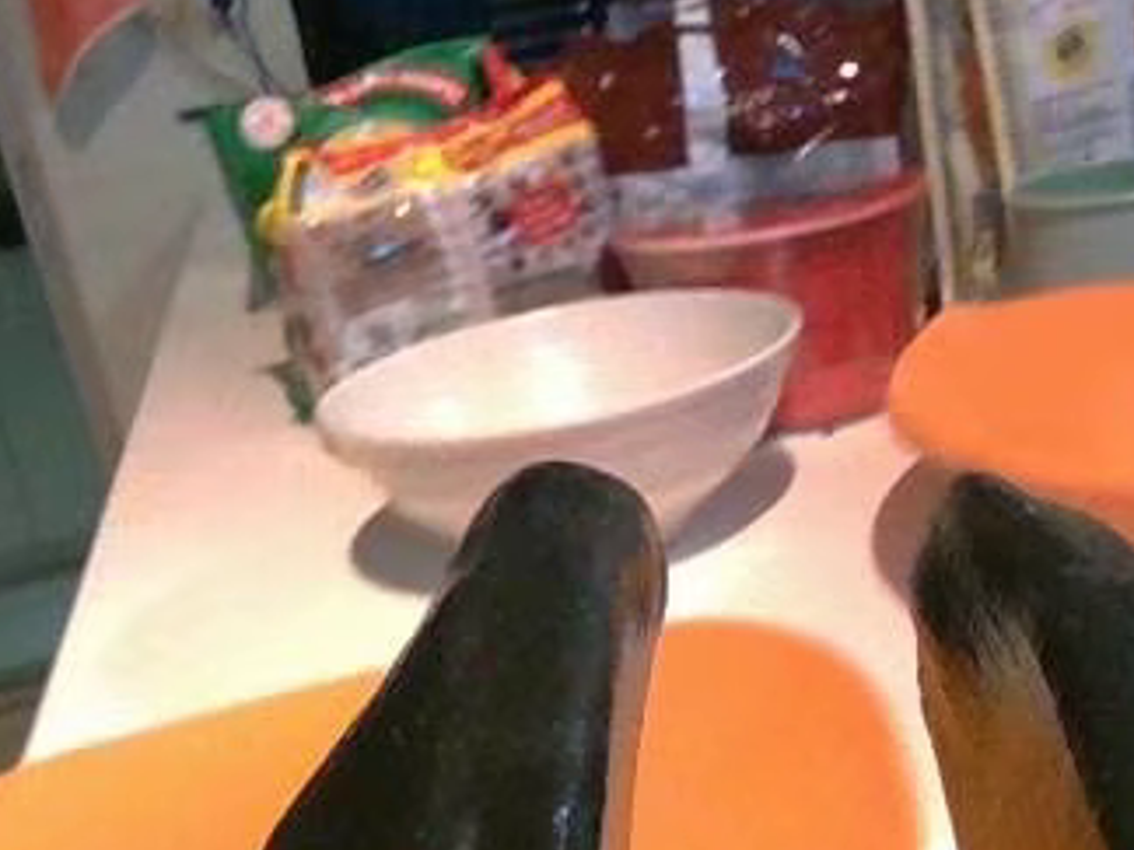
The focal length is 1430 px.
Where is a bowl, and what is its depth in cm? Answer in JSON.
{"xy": [575, 379], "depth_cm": 51.8}
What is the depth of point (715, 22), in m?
0.604
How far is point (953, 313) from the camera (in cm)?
43.9
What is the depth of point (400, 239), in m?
0.573
